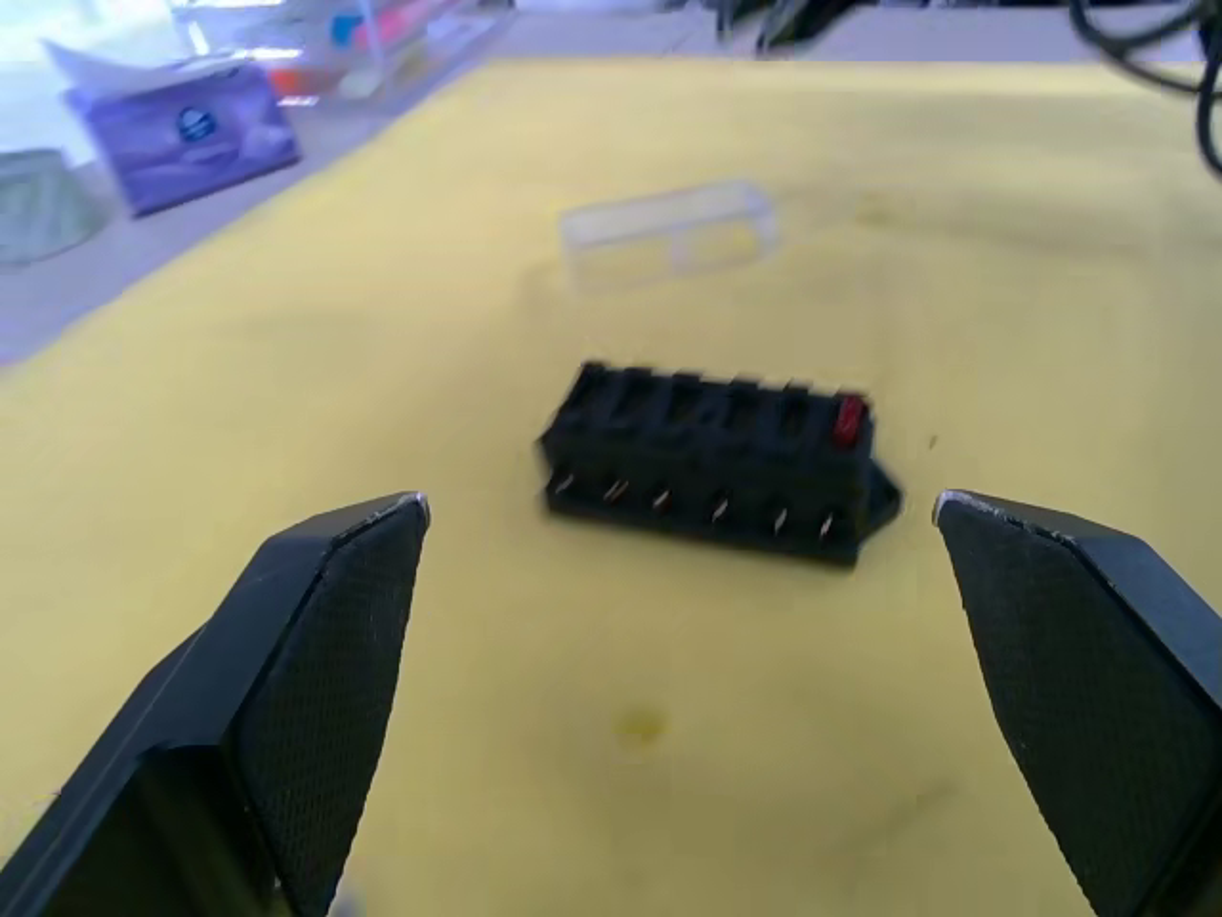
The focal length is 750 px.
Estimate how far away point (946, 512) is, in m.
0.10
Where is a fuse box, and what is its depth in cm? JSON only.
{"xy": [713, 459], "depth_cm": 20.4}
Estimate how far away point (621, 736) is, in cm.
17.2
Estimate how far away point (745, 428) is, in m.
0.21
